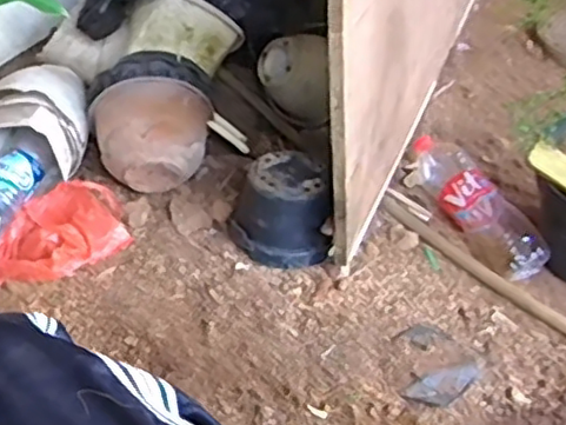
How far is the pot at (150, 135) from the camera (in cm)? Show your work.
Endpoints: (89, 113), (212, 113)
Real size ≈ 21.2 cm
Size in pixels = 212 - 89 = 123 px
Focal length ≈ 720 px
Distance from the camera = focal length × real size / size in pixels = 720 × 21.2 / 123 = 124.1 cm
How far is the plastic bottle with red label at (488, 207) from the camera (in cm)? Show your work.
Endpoints: (413, 142), (536, 273)
Real size ≈ 30.8 cm
Size in pixels = √((536 - 413)² + (273 - 142)²) = 180 px
Distance from the camera = focal length × real size / size in pixels = 720 × 30.8 / 180 = 123.2 cm
